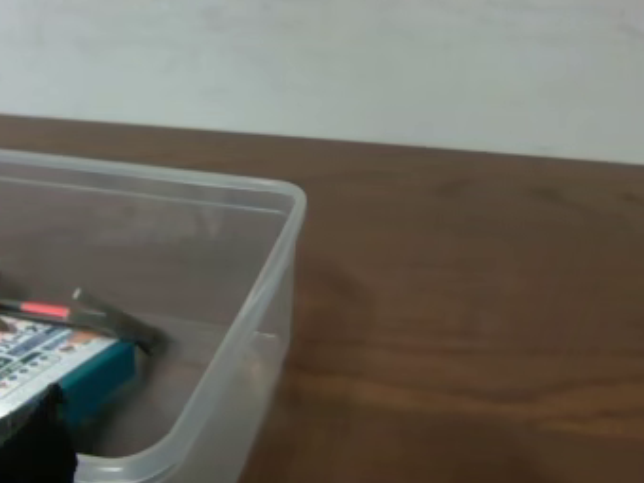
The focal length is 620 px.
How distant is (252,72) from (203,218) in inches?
11.21

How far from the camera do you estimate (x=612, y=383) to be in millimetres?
341

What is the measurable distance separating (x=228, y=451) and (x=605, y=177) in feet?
1.474

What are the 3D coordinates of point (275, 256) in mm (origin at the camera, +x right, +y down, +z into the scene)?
(-20, 6, 271)

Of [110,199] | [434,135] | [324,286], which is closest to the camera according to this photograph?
[110,199]

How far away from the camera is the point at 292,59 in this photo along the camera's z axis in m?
0.567

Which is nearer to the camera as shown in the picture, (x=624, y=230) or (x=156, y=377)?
(x=156, y=377)

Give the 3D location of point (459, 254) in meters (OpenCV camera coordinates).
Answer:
(0.103, 0.010, 0.454)

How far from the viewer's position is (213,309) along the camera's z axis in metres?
0.373

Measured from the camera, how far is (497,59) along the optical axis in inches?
21.11

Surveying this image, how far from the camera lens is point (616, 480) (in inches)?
11.30

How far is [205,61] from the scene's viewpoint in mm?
583

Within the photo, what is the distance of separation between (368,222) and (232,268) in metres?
0.169

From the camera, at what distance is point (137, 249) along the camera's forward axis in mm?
358

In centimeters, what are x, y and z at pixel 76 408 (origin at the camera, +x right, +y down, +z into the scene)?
(-11.2, 7.7, 29.2)

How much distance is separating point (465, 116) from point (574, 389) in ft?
1.014

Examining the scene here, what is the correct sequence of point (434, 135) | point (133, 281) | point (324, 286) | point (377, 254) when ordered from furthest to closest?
point (434, 135) → point (377, 254) → point (324, 286) → point (133, 281)

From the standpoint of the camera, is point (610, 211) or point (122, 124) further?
point (122, 124)

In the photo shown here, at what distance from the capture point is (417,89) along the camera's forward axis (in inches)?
22.16

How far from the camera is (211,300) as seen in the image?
369 millimetres

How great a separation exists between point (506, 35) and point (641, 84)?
133 millimetres

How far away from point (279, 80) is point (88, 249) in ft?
0.927

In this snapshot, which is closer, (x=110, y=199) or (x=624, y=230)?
(x=110, y=199)
